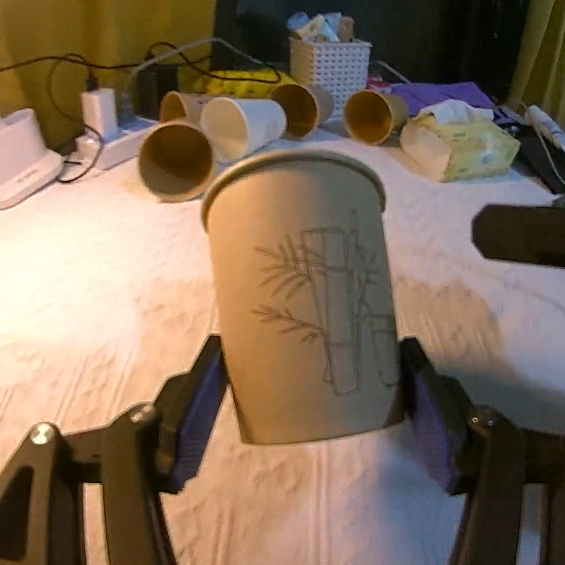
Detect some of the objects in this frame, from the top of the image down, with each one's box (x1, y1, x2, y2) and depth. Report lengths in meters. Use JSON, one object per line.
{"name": "white plastic basket", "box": [290, 38, 372, 119], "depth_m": 0.458}
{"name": "black power adapter", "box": [136, 52, 179, 120], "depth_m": 0.368}
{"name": "yellow tissue pack", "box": [180, 69, 295, 99], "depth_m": 0.428}
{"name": "white charger", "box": [81, 87, 121, 144], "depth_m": 0.329}
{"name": "white paper cup", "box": [201, 97, 287, 163], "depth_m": 0.337}
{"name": "yellow tissue pack", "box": [401, 116, 520, 182], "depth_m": 0.347}
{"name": "white power strip", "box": [75, 117, 158, 170], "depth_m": 0.357}

